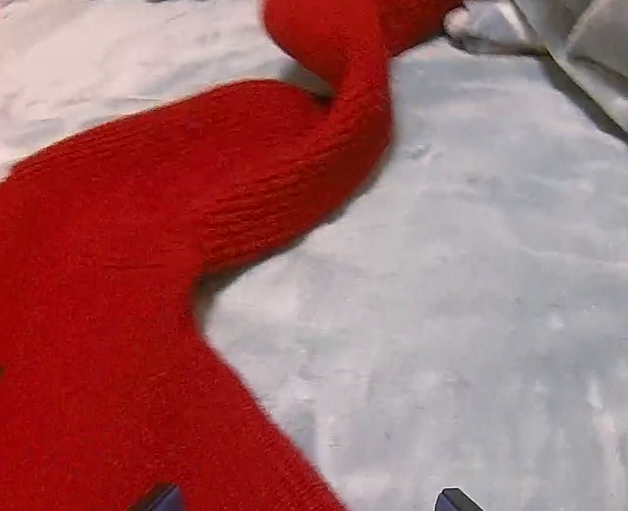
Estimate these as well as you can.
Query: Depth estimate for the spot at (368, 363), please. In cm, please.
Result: I'd estimate 22.8 centimeters.
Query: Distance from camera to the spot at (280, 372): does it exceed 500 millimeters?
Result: No.
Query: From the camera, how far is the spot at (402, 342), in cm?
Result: I'd estimate 23.2 centimeters.
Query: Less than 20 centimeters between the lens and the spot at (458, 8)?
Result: No.
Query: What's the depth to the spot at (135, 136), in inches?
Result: 13.3 inches or so.
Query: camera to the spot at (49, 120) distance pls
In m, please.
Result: Estimated at 0.462 meters.
